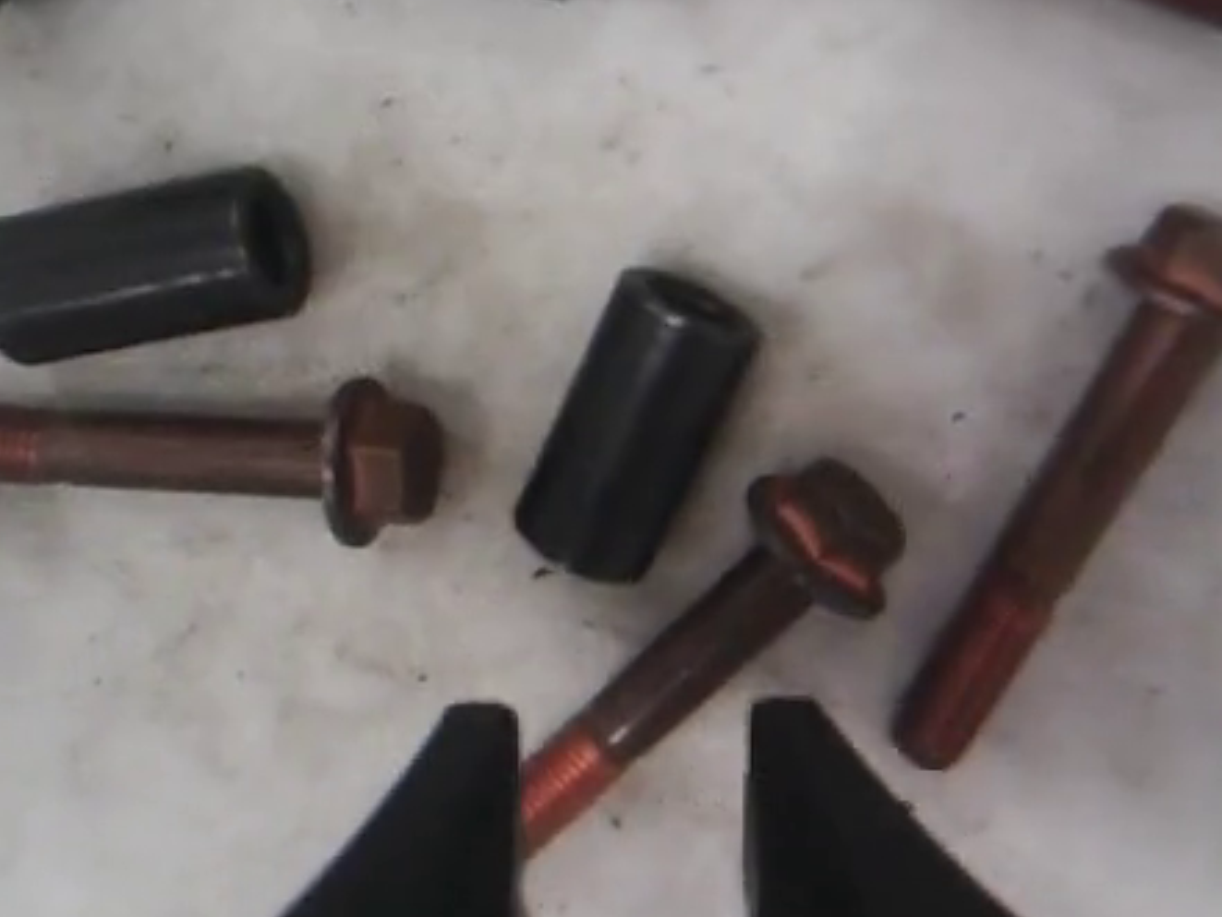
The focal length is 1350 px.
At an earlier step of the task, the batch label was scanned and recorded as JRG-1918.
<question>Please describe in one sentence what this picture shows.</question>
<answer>Three copper-coloured flanged bolts and two black cylindrical sleeves lie on a pale, speckled surface, with the two dark fingers of a gripper visible at the bottom edge.</answer>
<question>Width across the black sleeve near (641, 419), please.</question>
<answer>1.7 cm</answer>
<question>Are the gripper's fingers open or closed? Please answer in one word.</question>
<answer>Open</answer>
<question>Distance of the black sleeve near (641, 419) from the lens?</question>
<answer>15.0 cm</answer>
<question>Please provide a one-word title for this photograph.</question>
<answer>Hardware</answer>
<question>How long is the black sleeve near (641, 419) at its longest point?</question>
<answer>3.7 cm</answer>
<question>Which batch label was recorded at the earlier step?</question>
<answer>Batch label JRG-1918</answer>
